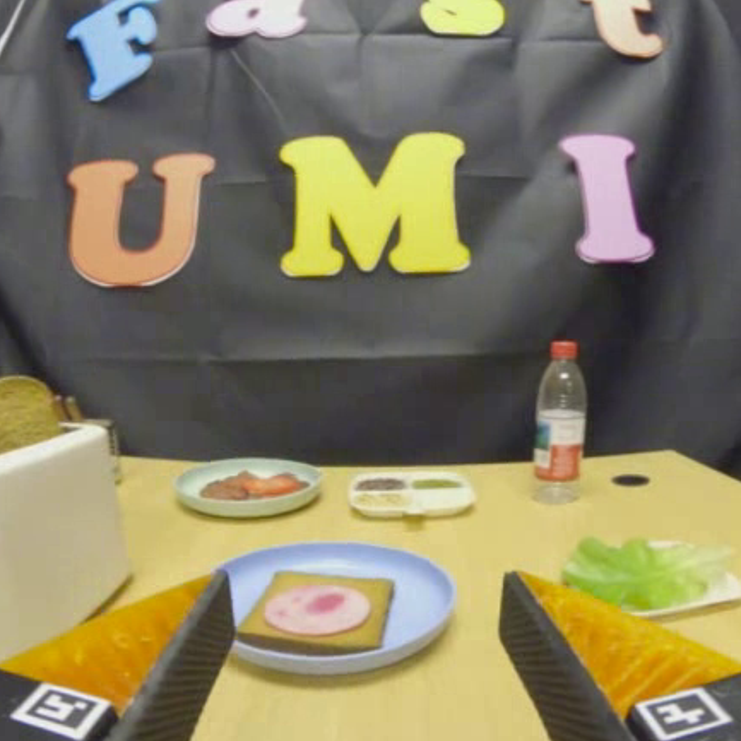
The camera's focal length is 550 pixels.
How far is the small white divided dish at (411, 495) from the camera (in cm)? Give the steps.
True size ≈ 16.4 cm
Edges: (348, 495), (474, 495)
Apparent size = 474 - 348 = 126 px
Depth = focal length × true size / apparent size = 550 × 16.4 / 126 = 71.6 cm
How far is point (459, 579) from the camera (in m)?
0.454
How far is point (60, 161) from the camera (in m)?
0.985
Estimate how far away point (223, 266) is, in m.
1.019
